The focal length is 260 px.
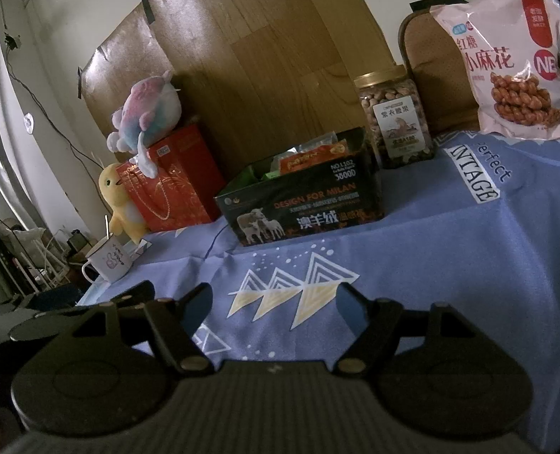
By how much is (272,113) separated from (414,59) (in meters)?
0.291

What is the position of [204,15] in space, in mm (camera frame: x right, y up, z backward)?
(-143, 411, -377)

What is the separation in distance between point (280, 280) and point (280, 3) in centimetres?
45.2

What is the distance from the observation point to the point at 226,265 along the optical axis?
0.344m

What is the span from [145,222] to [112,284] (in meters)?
0.179

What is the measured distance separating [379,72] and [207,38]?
0.334 m

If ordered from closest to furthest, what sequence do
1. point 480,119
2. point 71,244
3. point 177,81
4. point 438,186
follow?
point 438,186 → point 480,119 → point 177,81 → point 71,244

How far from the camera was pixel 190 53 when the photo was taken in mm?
438

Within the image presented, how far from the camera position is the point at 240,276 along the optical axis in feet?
1.023

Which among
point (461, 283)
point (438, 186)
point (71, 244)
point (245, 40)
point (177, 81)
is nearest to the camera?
point (461, 283)

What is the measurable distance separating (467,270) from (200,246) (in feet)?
1.255

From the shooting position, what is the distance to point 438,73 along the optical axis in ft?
1.097

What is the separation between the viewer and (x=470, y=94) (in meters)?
0.326

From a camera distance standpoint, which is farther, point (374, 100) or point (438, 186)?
point (374, 100)

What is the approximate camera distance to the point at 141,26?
406mm

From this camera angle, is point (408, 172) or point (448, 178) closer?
point (448, 178)

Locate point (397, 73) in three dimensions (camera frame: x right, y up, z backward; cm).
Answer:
(17.4, 22.4, -31.4)

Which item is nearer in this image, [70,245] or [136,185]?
[136,185]

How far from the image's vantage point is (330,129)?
1.570 ft

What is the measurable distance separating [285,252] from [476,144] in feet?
1.048

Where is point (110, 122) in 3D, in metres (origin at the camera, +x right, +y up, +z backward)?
(-0.475, 0.294, -0.591)

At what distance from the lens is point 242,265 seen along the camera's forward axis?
1.081ft

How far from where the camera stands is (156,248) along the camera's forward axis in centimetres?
51.7
